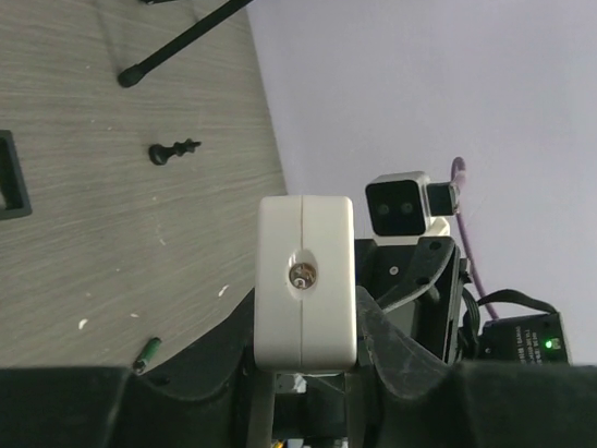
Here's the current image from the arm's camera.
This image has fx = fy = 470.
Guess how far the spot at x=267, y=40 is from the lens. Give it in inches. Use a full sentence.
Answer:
The spot at x=267, y=40 sits 34.9 in from the camera.
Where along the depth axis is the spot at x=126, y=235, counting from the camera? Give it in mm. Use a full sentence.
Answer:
The depth of the spot at x=126, y=235 is 504 mm.
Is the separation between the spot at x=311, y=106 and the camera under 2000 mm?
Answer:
Yes.
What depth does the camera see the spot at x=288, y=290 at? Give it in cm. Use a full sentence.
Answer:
Measured from the camera, the spot at x=288, y=290 is 9.2 cm away.
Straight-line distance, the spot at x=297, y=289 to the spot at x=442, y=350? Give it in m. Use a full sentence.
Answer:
distance from the spot at x=297, y=289 to the spot at x=442, y=350 is roughly 0.192 m
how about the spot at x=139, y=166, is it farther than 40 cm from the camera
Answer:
Yes.
